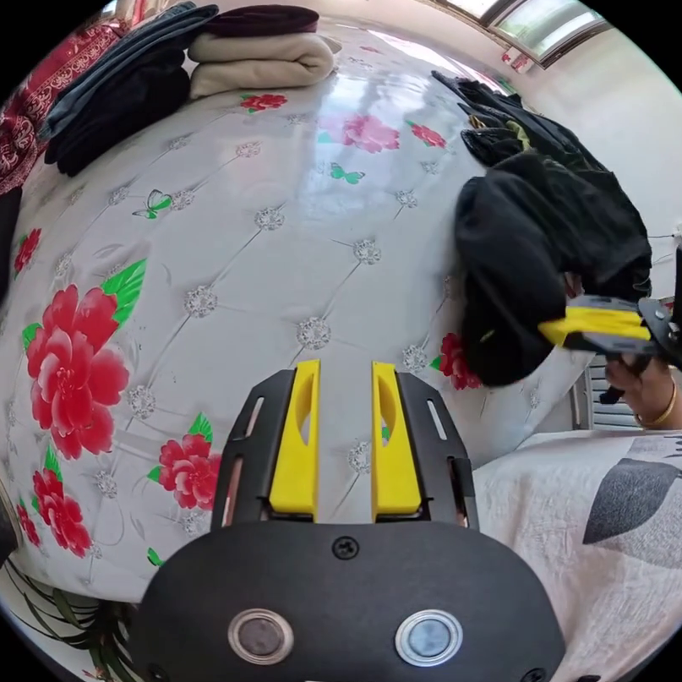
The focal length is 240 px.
Judging from the image, how far is pixel (229, 302) from pixel (280, 223)?
1. 2.6 centimetres
2. 4.9 centimetres
3. 1.4 centimetres
4. 9.4 centimetres
4. 9.4 centimetres
checking depth order, pixel (280, 223) or pixel (209, 320) nearer the camera?
1. pixel (280, 223)
2. pixel (209, 320)
2. pixel (209, 320)
need distance pixel (408, 476) to pixel (424, 291)
1. 98.1 centimetres
2. 21.8 centimetres
3. 46.3 centimetres
4. 207.8 centimetres
2. 21.8 centimetres
